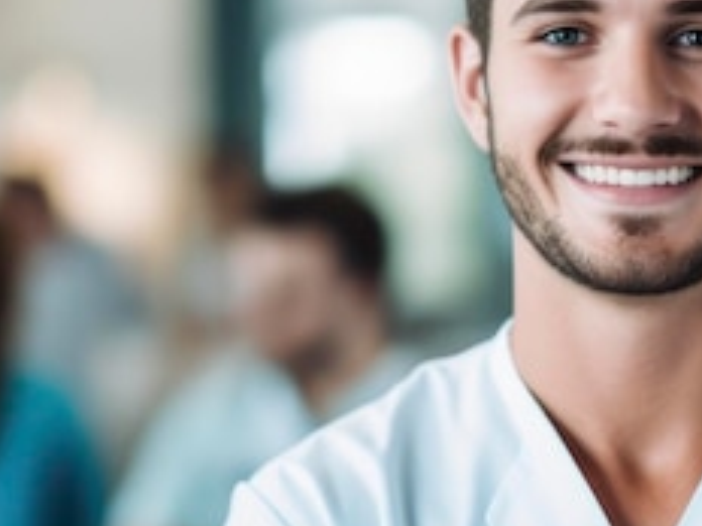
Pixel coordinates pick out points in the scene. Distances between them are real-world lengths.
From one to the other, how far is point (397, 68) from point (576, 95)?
590 centimetres

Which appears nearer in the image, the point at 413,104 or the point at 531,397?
the point at 531,397

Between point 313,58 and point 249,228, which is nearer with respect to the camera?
point 249,228

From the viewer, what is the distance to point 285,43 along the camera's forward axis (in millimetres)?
7549

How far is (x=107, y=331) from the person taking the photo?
7252 millimetres

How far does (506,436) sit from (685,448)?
0.13 metres

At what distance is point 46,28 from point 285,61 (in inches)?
28.8

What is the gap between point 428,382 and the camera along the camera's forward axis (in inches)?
71.8

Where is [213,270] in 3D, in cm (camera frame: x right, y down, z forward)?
(-41, 2, 737)

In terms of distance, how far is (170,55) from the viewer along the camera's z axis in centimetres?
753

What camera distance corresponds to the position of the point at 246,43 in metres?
7.56

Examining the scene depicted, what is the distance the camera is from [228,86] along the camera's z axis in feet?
24.7

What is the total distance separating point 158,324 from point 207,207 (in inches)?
15.2

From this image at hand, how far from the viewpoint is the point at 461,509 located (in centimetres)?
173

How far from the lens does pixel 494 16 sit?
170cm

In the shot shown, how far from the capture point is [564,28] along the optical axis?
5.45ft

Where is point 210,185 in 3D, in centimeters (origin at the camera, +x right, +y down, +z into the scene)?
(-42, -23, 741)

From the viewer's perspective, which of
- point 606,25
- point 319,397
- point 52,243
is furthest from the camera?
point 52,243

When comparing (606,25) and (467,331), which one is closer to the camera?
(606,25)

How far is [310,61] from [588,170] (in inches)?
234

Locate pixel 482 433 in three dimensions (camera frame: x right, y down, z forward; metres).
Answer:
(0.10, 0.12, 1.77)

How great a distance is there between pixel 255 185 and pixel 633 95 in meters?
5.61

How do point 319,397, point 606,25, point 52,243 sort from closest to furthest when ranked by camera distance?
point 606,25, point 319,397, point 52,243
